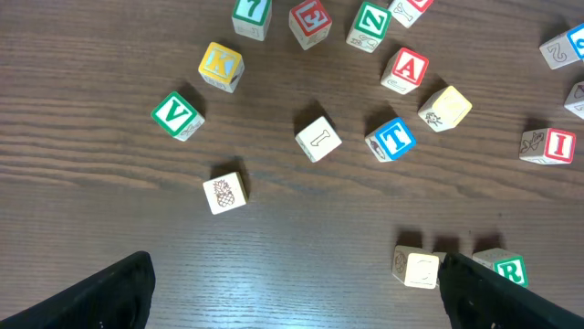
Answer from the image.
Query: Checking: how far is the spot at pixel column 68, row 49 from my camera right now?
Result: 28.3 cm.
Query: For this image, determine the depth of the spot at pixel column 46, row 169.
Result: 27.7 cm.
Query: Range to the spot at pixel column 423, row 291?
Result: 30.1 cm.
Query: camera to the spot at pixel column 201, row 242 distance pls
Result: 28.5 cm.
